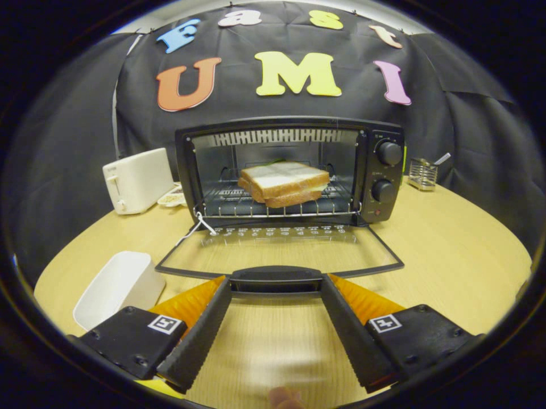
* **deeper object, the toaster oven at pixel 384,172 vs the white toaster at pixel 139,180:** the white toaster
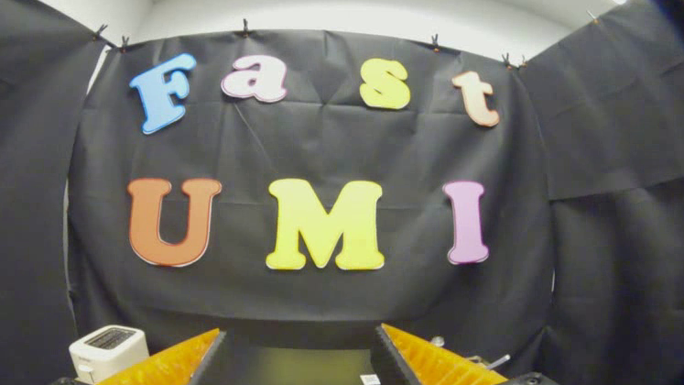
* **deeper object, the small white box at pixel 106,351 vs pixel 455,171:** pixel 455,171
